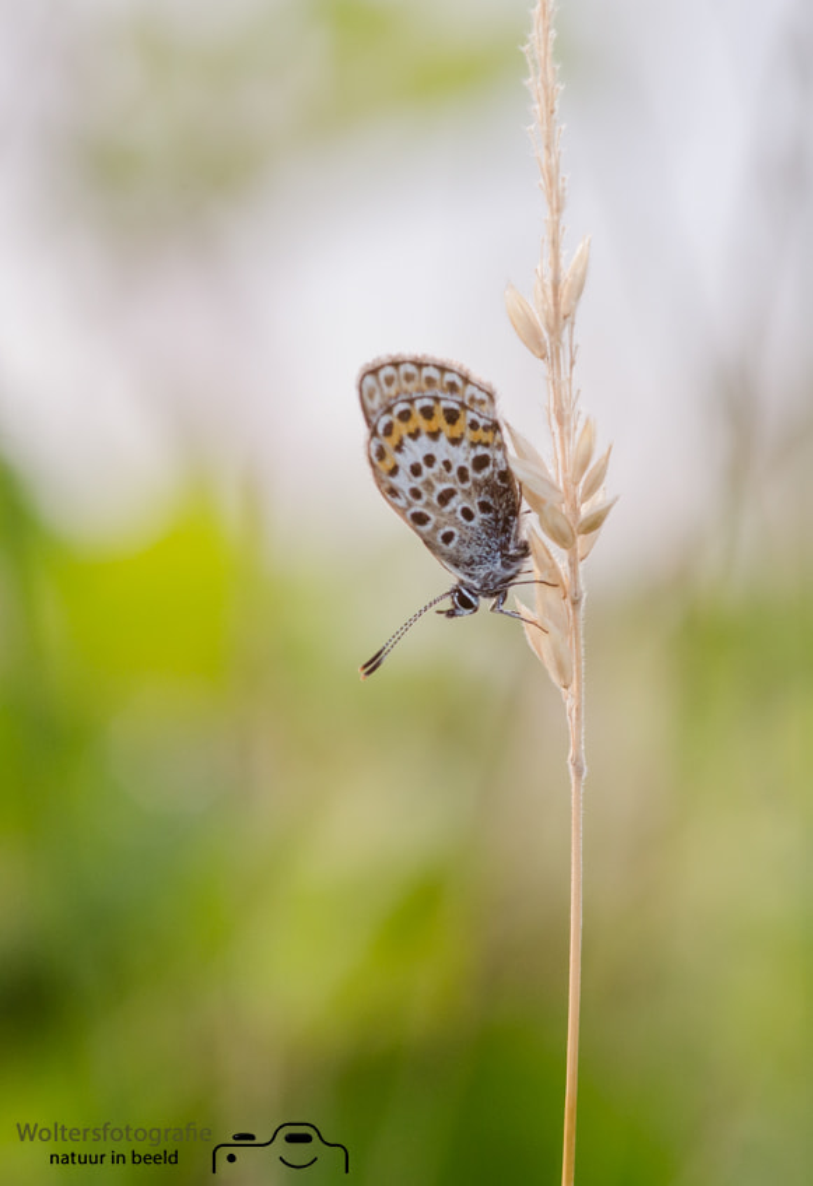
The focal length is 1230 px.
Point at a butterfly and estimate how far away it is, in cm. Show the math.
Location: (445, 477)
Opposite edges: (409, 354), (476, 609)
Apparent size = √((476 - 409)² + (609 - 354)²) = 264 px
Actual size ≈ 1.6 cm
Depth = focal length · actual size / apparent size = 1230 · 1.6 / 264 = 7.5 cm
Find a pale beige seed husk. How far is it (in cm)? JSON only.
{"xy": [575, 279], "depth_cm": 5.9}
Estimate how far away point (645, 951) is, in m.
0.097
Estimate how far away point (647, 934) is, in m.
0.098
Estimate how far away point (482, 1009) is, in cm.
9.3
